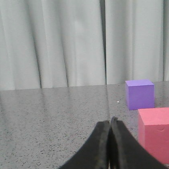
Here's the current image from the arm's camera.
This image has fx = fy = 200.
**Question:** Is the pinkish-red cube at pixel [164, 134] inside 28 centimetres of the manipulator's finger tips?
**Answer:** Yes

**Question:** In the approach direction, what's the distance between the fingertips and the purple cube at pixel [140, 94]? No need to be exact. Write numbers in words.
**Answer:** Thirty-three centimetres

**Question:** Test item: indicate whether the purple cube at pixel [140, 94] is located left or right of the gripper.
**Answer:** Right

